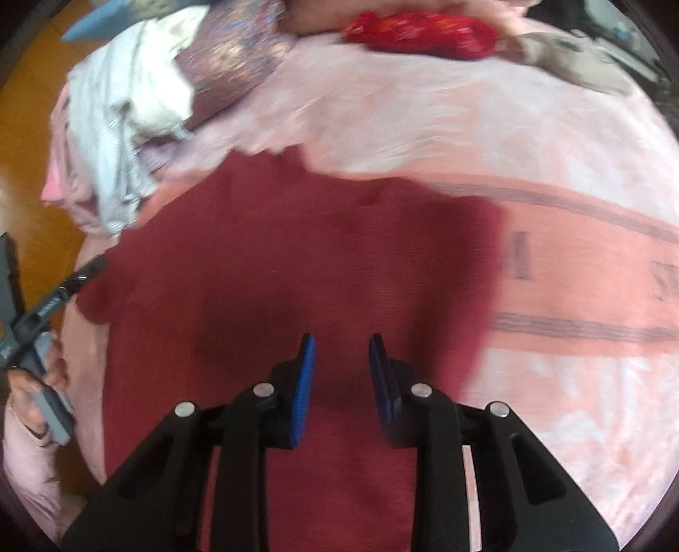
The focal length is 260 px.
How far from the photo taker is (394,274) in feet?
0.596

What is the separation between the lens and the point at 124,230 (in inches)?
13.78

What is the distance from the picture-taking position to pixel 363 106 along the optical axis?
0.279m

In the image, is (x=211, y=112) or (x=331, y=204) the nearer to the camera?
(x=331, y=204)

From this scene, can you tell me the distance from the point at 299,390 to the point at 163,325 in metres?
0.257

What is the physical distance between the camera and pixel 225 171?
295mm

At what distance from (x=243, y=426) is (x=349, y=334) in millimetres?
125

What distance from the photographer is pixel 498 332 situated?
0.509ft

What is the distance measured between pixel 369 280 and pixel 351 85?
1.014ft

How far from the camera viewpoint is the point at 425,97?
254 mm

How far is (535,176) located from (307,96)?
1.089ft

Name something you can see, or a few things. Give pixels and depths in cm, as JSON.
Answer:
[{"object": "pink blanket", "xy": [552, 382], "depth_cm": 12.8}]

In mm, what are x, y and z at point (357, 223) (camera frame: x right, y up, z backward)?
(13, 44, -204)

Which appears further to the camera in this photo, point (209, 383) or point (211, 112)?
point (211, 112)

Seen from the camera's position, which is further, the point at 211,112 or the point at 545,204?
the point at 211,112

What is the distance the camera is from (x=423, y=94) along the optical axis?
25.5cm

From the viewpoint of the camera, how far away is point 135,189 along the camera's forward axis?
355 mm

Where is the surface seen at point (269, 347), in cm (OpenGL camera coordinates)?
(-5.8, -5.5, -20.0)
